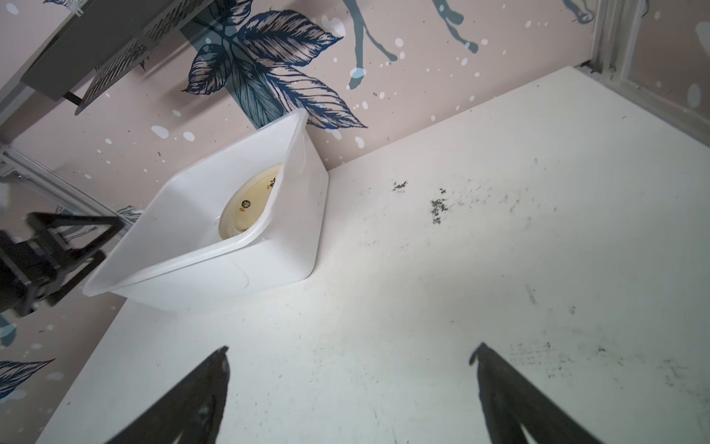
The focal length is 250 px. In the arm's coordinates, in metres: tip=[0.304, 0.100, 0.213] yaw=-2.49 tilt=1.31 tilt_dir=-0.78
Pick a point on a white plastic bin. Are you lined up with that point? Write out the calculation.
White plastic bin: at (171, 265)
Going straight down, the gripper lands at: (455, 435)
Gap right in the image ≈ -0.297 m
Gap up in the image ≈ 0.170 m
Image right, in the arm's axes = (cos(yaw), sin(yaw)) = (cos(-2.49), sin(-2.49)) = (-0.795, -0.606)
Image up, in the arm's axes = (-sin(yaw), cos(yaw)) = (0.606, -0.795)
Move = gap right · image right + gap up · image up = -0.297 · (-0.795, -0.606) + 0.170 · (0.606, -0.795) = (0.339, 0.045) m
Goal = tip + move = (0.304, 0.100) + (0.339, 0.045) = (0.643, 0.145) m
Distance to move = √(0.339² + 0.045²) = 0.342 m
Lined up (within 0.02 m)? 0.342 ≥ 0.02, so no
